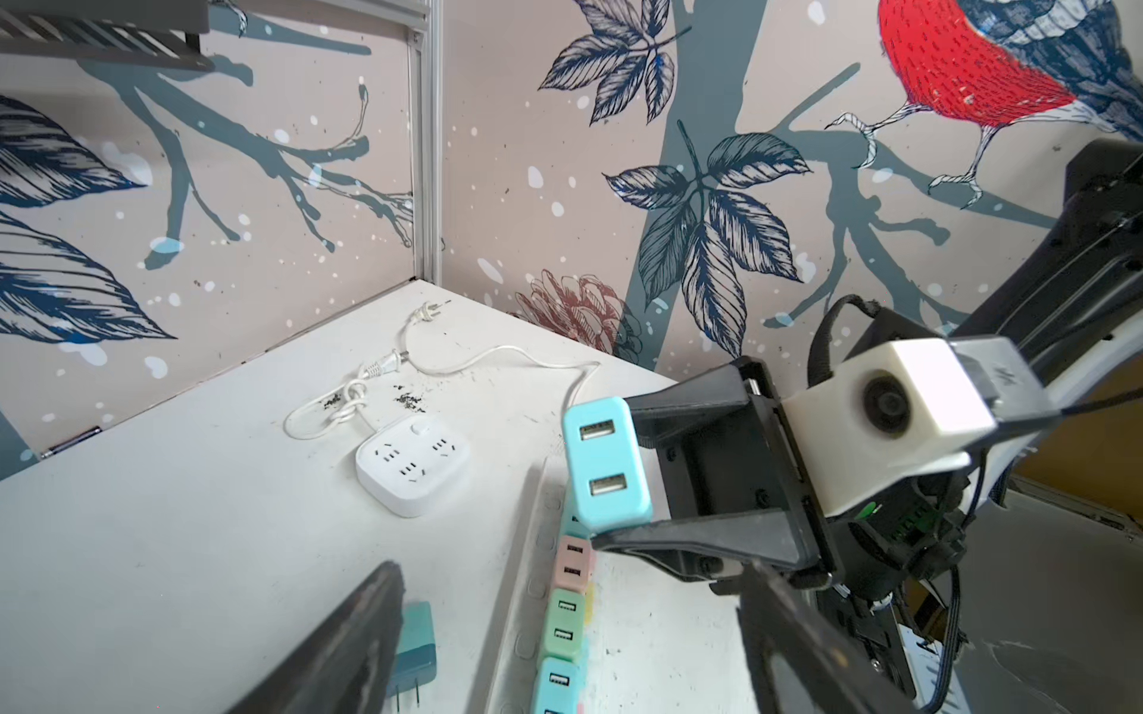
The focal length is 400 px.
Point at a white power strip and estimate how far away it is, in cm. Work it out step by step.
Position in the image: (411, 459)
Opposite edges: (377, 432), (447, 490)
Size in the image = sqrt((447 - 377)^2 + (490 - 432)^2) = 91 px
Actual size ≈ 10.2 cm
Depth = focal length * actual size / size in the image = 400 * 10.2 / 91 = 44.8 cm
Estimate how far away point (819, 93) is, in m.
0.496
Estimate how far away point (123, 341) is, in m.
0.439
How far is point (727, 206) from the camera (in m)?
0.591
